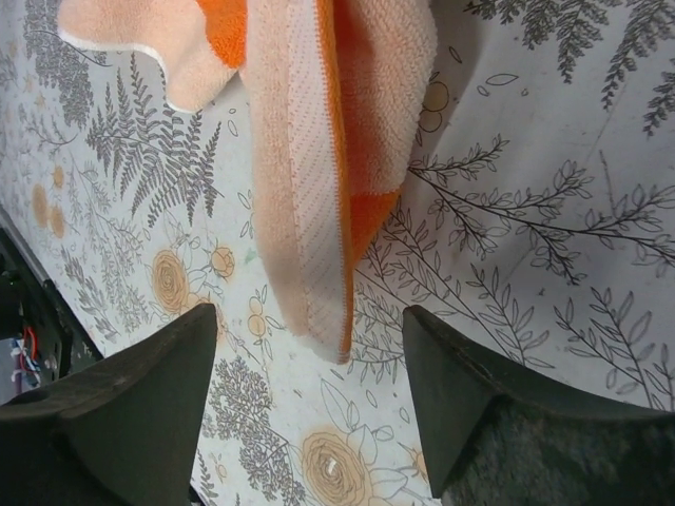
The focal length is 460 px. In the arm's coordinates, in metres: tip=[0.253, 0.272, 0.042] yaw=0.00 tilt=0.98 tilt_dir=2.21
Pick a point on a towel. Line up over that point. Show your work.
Towel: pixel (335, 55)
Spot straight below the gripper: (308, 311)
Offset right in the image ≈ 0.021 m
Offset up in the image ≈ 0.073 m
Image right, in the arm's axes = (cos(yaw), sin(yaw)) = (cos(0.00), sin(0.00)) = (1.000, 0.000)
Image up, in the arm's axes = (-sin(yaw), cos(yaw)) = (0.000, 1.000)
Move = offset right * image right + offset up * image up = 0.021 * (1.000, 0.000) + 0.073 * (0.000, 1.000) = (0.021, 0.073) m
Goal = tip + move = (0.253, 0.272) + (0.021, 0.073) = (0.274, 0.345) m
Length of the move = sqrt(0.021^2 + 0.073^2) = 0.076 m
Lined up to begin with (within 0.02 m)? 0.076 >= 0.02, so no
